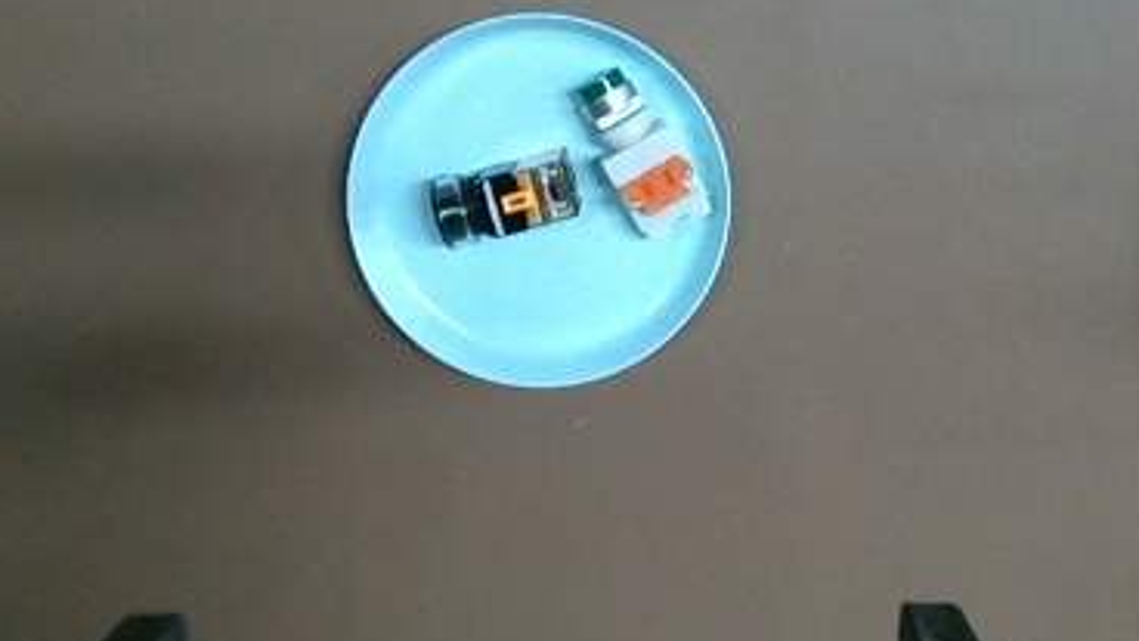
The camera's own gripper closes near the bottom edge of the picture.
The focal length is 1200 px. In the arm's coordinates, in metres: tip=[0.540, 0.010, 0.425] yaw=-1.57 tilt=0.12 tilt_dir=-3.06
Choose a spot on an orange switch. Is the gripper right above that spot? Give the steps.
Orange switch: pixel (506, 202)
Spot straight below the gripper: (596, 131)
Offset right in the picture ≈ -0.043 m
Offset up in the picture ≈ -0.031 m
Picture right, in the arm's axes = (cos(yaw), sin(yaw)) = (cos(-1.57), sin(-1.57)) = (0.001, -1.000)
Picture up, in the arm's axes = (-sin(yaw), cos(yaw)) = (1.000, 0.001)
Move = offset right · picture right + offset up · picture up = -0.043 · (0.001, -1.000) + (-0.031) · (1.000, 0.001) = (-0.031, 0.043) m
Goal = tip + move = (0.540, 0.010) + (-0.031, 0.043) = (0.509, 0.053) m
Distance to move = √((-0.031)² + 0.043²) = 0.053 m
Lined up (within 0.02 m)? 0.053 ≥ 0.02, so no
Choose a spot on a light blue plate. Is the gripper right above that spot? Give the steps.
Light blue plate: pixel (524, 342)
Spot straight below the gripper: (596, 131)
Offset right in the picture ≈ -0.039 m
Offset up in the picture ≈ -0.109 m
Picture right, in the arm's axes = (cos(yaw), sin(yaw)) = (cos(-1.57), sin(-1.57)) = (0.001, -1.000)
Picture up, in the arm's axes = (-sin(yaw), cos(yaw)) = (1.000, 0.001)
Move = offset right · picture right + offset up · picture up = -0.039 · (0.001, -1.000) + (-0.109) · (1.000, 0.001) = (-0.109, 0.039) m
Goal = tip + move = (0.540, 0.010) + (-0.109, 0.039) = (0.431, 0.049) m
Distance to move = √((-0.109)² + 0.039²) = 0.116 m
Lined up (within 0.02 m)? 0.116 ≥ 0.02, so no
